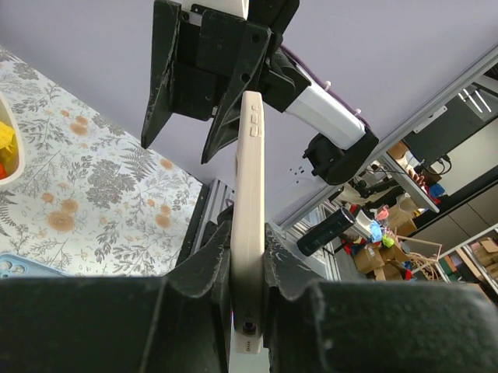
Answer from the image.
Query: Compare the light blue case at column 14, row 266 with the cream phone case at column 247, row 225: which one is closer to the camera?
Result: The cream phone case
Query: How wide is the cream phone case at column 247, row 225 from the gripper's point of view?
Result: Approximately 1.1 centimetres
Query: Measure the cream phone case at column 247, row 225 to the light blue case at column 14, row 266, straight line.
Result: Approximately 50.2 centimetres
